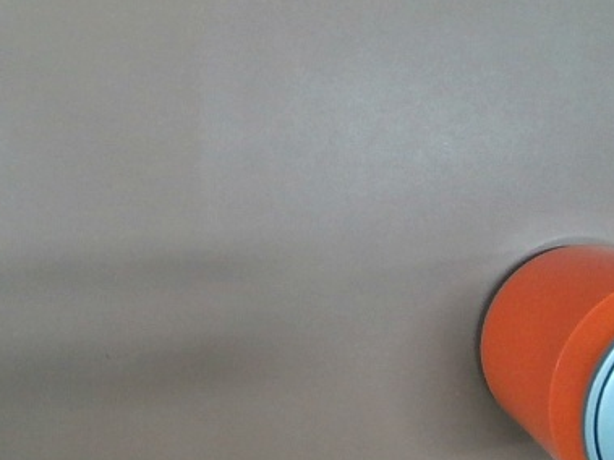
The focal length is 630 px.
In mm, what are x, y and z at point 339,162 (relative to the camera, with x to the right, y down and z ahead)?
(29, -60, 570)

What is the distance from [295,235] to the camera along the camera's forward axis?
1.886ft

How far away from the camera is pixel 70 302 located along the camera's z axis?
22.68 inches

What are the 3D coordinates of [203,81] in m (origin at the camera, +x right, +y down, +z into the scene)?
(-0.092, -0.131, 0.563)

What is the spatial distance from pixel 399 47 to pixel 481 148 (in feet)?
0.378

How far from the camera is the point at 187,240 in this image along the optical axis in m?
0.573

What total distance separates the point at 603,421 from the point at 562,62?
0.325 m

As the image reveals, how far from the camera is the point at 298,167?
570 millimetres

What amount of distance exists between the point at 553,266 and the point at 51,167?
0.447 meters

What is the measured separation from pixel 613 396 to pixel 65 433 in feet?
1.566

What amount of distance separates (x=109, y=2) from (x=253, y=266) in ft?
0.868

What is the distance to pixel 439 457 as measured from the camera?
593mm

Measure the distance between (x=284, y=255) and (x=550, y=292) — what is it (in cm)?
22.8

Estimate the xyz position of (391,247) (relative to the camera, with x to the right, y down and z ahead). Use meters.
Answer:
(0.077, 0.016, 0.577)

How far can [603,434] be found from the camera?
385 millimetres

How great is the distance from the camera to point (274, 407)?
587 millimetres

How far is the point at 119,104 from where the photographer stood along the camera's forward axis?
563 millimetres

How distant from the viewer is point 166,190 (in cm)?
56.9
